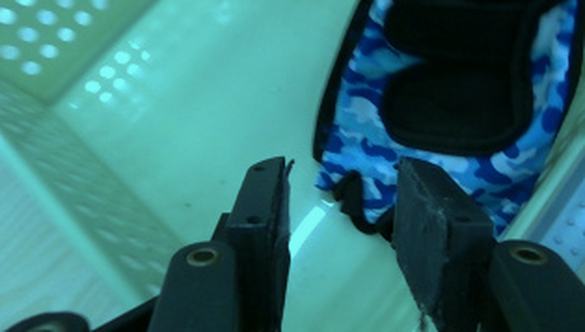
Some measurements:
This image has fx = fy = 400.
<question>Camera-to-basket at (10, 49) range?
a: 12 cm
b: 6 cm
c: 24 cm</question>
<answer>c: 24 cm</answer>
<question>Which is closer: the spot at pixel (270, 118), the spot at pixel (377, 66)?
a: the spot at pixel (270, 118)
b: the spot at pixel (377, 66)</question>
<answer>b: the spot at pixel (377, 66)</answer>
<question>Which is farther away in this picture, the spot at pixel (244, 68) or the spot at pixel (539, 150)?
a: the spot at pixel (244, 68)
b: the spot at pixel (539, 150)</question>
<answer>a: the spot at pixel (244, 68)</answer>
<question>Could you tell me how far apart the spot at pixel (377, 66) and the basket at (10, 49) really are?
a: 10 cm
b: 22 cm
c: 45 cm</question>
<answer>b: 22 cm</answer>
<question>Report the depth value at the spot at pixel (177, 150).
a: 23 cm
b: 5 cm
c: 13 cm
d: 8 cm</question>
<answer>a: 23 cm</answer>
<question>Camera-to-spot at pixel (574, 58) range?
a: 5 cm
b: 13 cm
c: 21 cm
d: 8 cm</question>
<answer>b: 13 cm</answer>
